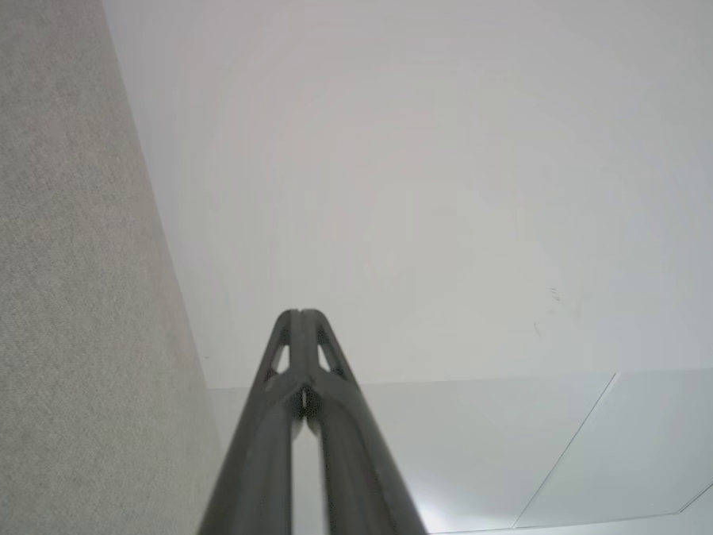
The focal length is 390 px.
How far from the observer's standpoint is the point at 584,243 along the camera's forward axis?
0.675 metres

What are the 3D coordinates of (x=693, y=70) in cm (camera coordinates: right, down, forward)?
(41.5, -24.4, 51.2)

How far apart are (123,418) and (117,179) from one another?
17.7 cm

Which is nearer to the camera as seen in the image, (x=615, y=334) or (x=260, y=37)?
(x=260, y=37)

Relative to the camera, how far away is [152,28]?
41.4 cm

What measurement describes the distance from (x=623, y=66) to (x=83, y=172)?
0.599 metres

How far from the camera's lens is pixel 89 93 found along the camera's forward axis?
0.239 m

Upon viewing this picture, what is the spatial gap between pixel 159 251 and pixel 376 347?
535 mm

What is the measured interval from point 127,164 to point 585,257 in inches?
27.32

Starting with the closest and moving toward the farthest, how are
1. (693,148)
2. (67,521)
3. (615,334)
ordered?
(67,521)
(693,148)
(615,334)

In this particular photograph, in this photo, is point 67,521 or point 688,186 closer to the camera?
point 67,521

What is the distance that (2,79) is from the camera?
0.524ft

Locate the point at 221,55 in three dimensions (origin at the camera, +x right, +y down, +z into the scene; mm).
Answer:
(-161, -256, 446)

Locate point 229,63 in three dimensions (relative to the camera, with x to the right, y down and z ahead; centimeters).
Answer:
(-15.4, -24.8, 45.3)

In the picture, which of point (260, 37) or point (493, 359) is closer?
point (260, 37)

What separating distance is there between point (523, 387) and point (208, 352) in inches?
27.09

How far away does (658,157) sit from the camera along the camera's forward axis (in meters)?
0.589

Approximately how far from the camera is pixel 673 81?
1.704ft

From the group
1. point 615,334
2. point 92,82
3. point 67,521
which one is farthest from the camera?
point 615,334

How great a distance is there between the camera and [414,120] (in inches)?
20.78

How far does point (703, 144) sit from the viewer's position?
0.580 m

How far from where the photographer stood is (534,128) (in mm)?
548

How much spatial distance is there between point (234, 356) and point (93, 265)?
60.5 centimetres
